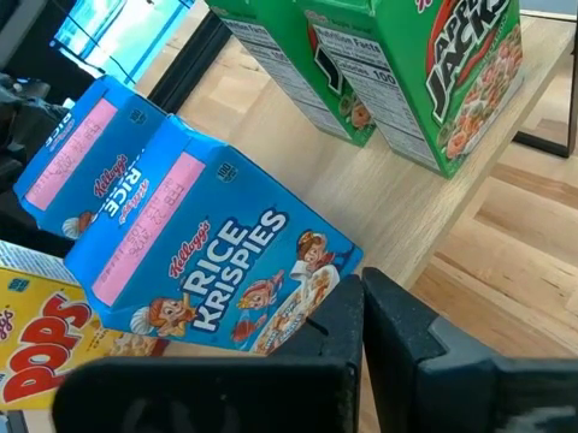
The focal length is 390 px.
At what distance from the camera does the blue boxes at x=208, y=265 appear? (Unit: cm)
Roughly 14.8 centimetres.
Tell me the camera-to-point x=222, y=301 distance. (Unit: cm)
Close to 15.9 centimetres.
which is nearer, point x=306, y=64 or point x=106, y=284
Should be point x=106, y=284.
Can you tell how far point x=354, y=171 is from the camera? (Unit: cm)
The camera is 24.8 centimetres from point x=354, y=171.
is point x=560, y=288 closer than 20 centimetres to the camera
no
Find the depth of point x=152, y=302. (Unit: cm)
Estimated at 13.7 centimetres.
